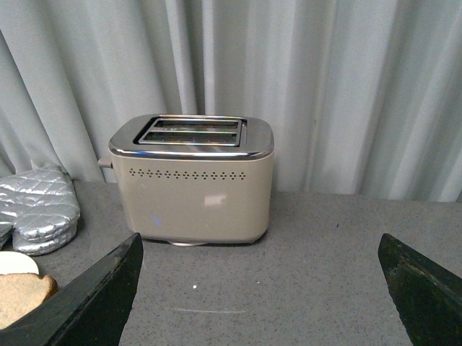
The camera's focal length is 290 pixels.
Which way would you flick the bread at column 23, row 291, left or right from the camera's view, to shrink its gap to the toaster at column 195, row 173?
Right

Which of the toaster at column 195, row 173 or the bread at column 23, row 291 would a right-to-left scan of the image pass over second?
The bread

